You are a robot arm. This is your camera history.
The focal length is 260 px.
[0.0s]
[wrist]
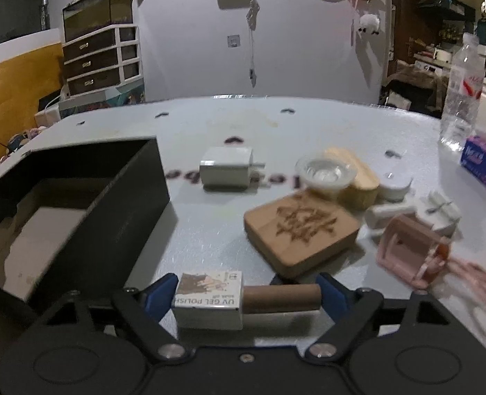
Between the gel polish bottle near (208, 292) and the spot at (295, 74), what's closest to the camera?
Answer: the gel polish bottle near (208, 292)
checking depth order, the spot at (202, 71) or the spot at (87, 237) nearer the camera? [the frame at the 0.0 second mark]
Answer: the spot at (87, 237)
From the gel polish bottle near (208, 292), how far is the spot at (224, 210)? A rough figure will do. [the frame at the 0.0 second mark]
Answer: 13 centimeters
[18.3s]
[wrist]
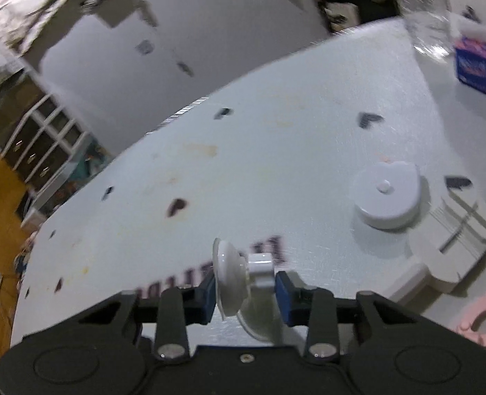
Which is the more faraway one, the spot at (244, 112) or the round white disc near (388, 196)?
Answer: the spot at (244, 112)
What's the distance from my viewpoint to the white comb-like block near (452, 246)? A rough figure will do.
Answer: 11 centimeters
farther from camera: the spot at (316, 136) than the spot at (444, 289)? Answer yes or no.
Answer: yes
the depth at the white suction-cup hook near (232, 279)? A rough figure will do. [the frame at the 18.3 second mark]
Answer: 12 centimeters
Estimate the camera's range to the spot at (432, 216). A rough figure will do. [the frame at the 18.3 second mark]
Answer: 13 centimeters
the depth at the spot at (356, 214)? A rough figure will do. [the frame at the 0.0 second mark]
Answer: 23 centimeters
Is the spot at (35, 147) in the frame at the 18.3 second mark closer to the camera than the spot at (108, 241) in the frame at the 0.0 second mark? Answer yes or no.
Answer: no
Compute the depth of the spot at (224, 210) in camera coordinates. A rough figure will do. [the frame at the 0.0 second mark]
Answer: 25 centimeters
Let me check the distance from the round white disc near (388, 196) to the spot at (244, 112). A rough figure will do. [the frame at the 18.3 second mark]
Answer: 25 centimeters
